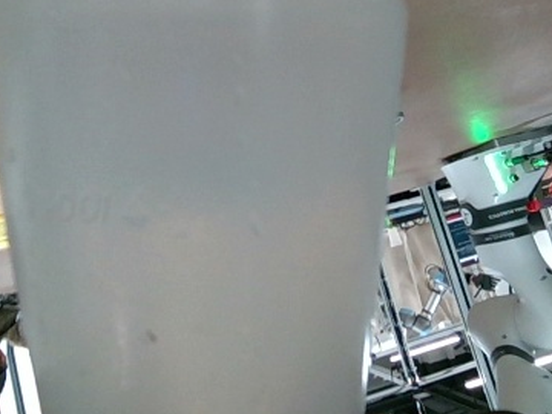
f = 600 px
### What is the distance between the surface at (x=101, y=129) and the surface at (x=345, y=82), measured point to point?
About 1.5 inches.

### Next: the surface at (x=54, y=146) or the surface at (x=417, y=69), which is closer to the camera?
The surface at (x=54, y=146).

### Between the surface at (x=417, y=69) and the surface at (x=264, y=299), what's the distance?
About 16.1 inches.

### please estimate depth for the surface at (x=345, y=82)
About 3.7 inches.

### Measure how far the surface at (x=244, y=261) and the surface at (x=305, y=293) are from each other.
About 0.5 inches.

